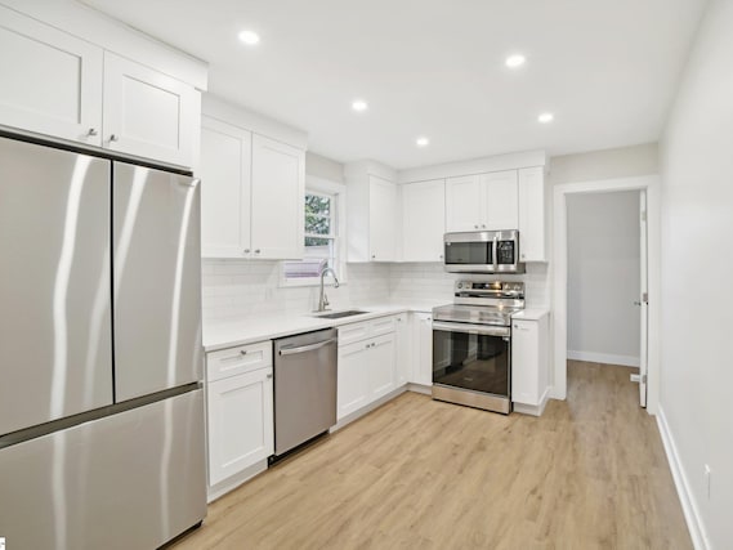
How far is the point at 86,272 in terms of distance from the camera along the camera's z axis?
1.67m

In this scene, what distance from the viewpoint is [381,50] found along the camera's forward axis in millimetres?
2095

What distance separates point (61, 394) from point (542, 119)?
3.46 metres

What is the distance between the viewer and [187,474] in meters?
2.03

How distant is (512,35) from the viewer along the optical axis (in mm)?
1921

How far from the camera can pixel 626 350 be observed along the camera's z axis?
527 centimetres

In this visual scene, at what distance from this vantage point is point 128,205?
1.82 metres

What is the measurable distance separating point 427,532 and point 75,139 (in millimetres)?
2550

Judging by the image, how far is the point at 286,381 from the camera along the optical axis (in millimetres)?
2744

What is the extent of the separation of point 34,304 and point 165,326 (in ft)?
1.73

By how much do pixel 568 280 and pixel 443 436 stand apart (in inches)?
147

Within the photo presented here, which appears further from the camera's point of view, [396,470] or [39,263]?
[396,470]

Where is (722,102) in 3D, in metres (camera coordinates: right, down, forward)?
(1.45, -0.70, 1.50)

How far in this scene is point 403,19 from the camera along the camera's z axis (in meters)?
1.83

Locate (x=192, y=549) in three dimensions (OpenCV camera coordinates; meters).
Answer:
(-0.87, 1.37, 1.94)

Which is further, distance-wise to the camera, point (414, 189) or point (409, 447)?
point (414, 189)

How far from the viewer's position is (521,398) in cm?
356

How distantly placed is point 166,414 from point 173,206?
1050 millimetres

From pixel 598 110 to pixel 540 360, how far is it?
86.6 inches

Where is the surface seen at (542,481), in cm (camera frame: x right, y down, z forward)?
(117, 136, 247)

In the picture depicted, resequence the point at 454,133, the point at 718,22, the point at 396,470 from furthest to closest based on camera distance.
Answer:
the point at 454,133
the point at 396,470
the point at 718,22

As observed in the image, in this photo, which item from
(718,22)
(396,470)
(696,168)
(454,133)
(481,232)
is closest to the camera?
(718,22)

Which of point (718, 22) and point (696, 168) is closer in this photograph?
point (718, 22)
